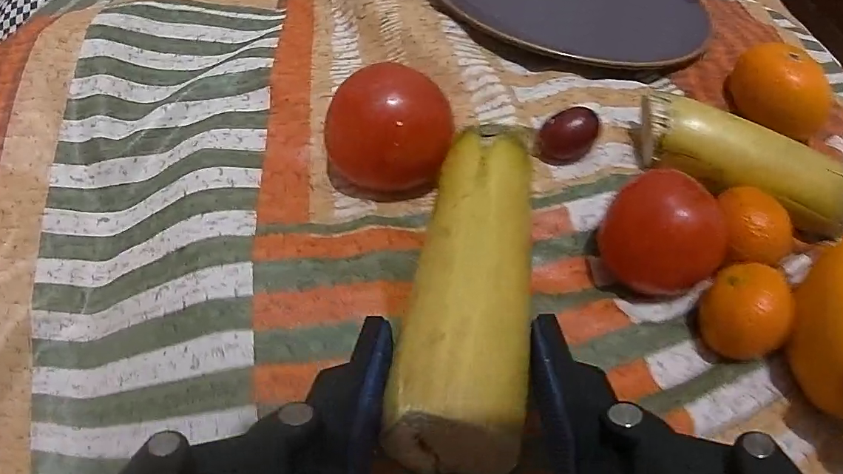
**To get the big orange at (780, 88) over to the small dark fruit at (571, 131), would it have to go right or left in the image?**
left

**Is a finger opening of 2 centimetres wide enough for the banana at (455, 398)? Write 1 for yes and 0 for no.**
0

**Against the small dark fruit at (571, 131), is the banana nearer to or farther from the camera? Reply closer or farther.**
closer

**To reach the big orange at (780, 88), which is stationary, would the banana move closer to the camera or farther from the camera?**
farther

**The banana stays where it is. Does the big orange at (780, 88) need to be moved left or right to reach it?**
left

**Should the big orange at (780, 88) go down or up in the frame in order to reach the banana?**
down

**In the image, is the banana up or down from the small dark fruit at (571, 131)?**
down

